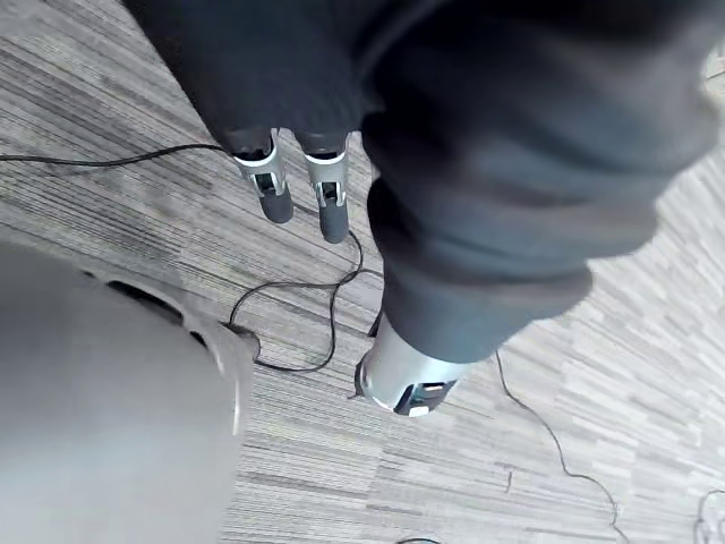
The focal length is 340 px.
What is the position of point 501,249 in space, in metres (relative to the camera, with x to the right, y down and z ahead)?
(0.023, -0.006, 0.061)

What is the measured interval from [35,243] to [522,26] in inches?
25.04

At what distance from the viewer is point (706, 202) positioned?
1385 millimetres

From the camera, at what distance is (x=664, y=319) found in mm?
1212

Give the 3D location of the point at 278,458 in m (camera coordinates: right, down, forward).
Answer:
(-0.165, 0.308, 0.617)

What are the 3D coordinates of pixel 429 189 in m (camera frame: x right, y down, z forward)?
(0.009, -0.015, 0.056)

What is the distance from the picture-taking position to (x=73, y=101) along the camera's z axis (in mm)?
480

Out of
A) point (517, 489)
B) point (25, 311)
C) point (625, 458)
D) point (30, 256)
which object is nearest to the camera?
point (25, 311)

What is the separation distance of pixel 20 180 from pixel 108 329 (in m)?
0.493

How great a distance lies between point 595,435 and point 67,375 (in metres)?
1.250

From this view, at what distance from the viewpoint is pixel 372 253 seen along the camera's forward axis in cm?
69.9

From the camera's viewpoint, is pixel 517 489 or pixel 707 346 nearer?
pixel 517 489

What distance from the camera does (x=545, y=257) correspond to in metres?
0.063

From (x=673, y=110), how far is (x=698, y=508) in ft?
6.601

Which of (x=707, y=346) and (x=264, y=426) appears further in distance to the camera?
(x=707, y=346)

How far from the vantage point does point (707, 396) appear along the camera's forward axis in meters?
1.368

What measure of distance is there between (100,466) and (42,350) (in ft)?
0.157

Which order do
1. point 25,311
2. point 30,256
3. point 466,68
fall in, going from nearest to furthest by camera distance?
1. point 466,68
2. point 25,311
3. point 30,256

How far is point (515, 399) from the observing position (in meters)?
0.878

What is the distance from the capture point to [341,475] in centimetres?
67.1

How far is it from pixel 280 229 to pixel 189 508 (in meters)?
0.485

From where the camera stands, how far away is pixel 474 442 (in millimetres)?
817
